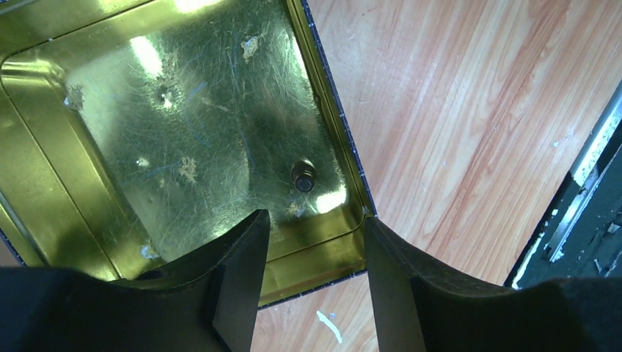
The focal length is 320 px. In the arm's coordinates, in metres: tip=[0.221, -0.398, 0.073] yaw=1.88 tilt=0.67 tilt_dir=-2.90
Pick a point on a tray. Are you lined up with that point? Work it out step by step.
Tray: at (88, 184)
Going straight down, the gripper lands at: (311, 190)
Gap right in the picture ≈ -0.138 m
Gap up in the picture ≈ 0.003 m
Picture right, in the arm's axes = (cos(yaw), sin(yaw)) = (cos(1.88), sin(1.88)) = (-0.304, 0.953)
Picture up, in the arm's axes = (-sin(yaw), cos(yaw)) = (-0.953, -0.304)
Move = gap right · picture right + gap up · picture up = -0.138 · (-0.304, 0.953) + 0.003 · (-0.953, -0.304) = (0.039, -0.132) m
Target = tip + move = (0.221, -0.398) + (0.039, -0.132) = (0.260, -0.530) m
Length of the move = √(0.039² + (-0.132)²) = 0.138 m
Lined up (within 0.02 m)? 0.138 ≥ 0.02, so no
